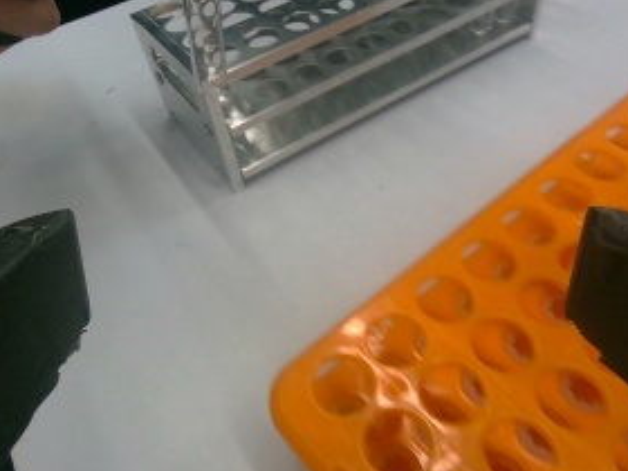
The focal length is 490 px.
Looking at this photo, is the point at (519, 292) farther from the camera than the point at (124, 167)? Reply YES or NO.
NO
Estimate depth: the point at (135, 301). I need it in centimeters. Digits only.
23
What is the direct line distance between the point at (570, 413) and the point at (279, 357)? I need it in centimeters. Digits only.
11
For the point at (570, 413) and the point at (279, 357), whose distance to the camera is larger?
point at (279, 357)
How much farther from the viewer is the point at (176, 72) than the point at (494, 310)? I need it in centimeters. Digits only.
11
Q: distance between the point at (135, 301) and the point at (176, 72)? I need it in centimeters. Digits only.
13
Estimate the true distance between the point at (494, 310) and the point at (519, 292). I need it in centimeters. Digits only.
1
